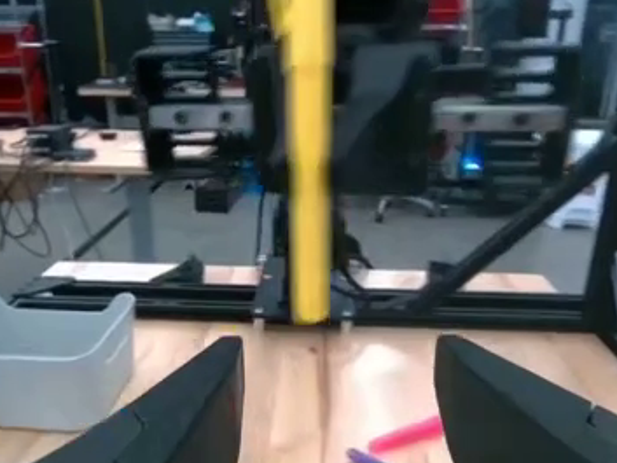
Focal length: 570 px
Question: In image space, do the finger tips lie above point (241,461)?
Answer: yes

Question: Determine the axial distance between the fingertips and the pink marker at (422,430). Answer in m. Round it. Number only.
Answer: 0.34

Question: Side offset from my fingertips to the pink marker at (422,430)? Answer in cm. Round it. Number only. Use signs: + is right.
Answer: +11

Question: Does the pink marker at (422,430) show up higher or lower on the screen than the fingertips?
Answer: lower

